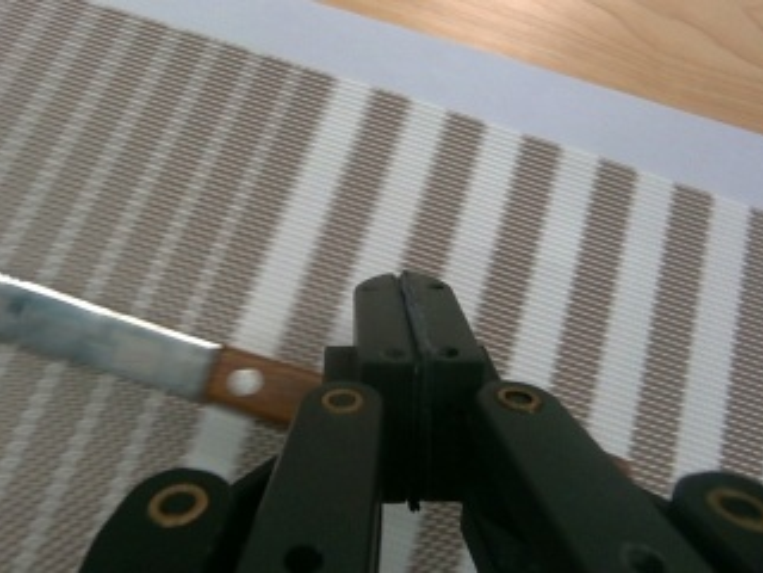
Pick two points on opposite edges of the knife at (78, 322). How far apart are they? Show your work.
True span ≈ 1.5 cm
Edges: (66, 361), (85, 302)
Apparent span = √((85 - 66)² + (361 - 302)²) = 62 px
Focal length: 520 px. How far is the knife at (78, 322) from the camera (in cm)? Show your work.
Distance from the camera = focal length × true span / apparent span = 520 × 1.5 / 62 = 12.6 cm
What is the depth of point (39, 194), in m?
0.14
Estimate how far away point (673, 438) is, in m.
0.13
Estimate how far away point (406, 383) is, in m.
0.08
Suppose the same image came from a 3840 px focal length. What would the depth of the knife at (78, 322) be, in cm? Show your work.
Distance from the camera = focal length × true span / apparent span = 3840 × 1.5 / 62 = 92.9 cm
